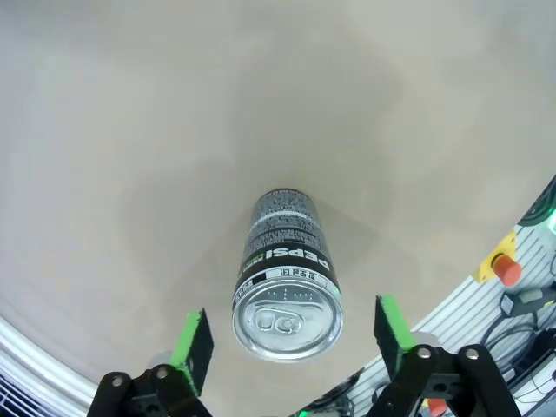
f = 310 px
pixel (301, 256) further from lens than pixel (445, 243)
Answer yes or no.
No
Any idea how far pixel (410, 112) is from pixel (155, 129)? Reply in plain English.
Pixel (155, 129) lies at a distance from pixel (410, 112) of about 21.4 cm.
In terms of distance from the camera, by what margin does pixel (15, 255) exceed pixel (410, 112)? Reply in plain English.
The front-to-back separation from pixel (410, 112) back to pixel (15, 255) is 4.3 cm.
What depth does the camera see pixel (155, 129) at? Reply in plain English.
Pixel (155, 129) has a depth from the camera of 23.7 cm.
